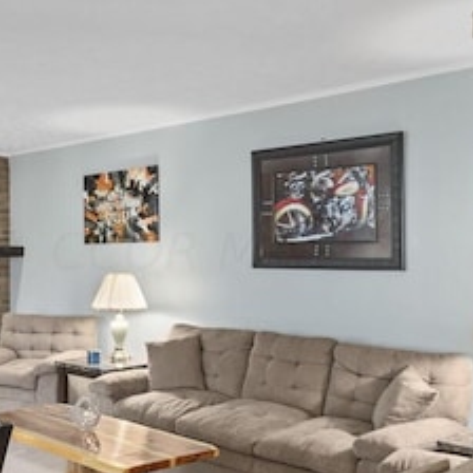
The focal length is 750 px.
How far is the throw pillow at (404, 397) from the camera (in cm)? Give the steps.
Edges: (420, 371), (376, 428)
Physical size: about 36.0 cm
Size in pixels = sqrt((420 - 376)^2 + (428 - 371)^2) = 72 px
Depth = focal length * physical size / size in pixels = 750 * 36.0 / 72 = 375.0 cm
